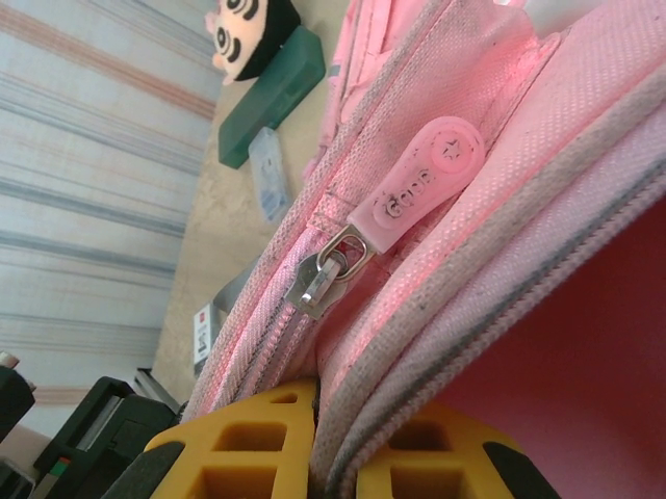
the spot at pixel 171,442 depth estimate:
6 centimeters
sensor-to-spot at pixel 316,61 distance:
44 centimeters
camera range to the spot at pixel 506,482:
5 centimeters
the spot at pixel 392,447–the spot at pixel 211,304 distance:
48 centimeters
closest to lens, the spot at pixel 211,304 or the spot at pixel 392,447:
the spot at pixel 392,447
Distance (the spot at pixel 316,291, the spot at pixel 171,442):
3 centimeters
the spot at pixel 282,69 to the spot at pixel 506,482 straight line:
48 centimeters
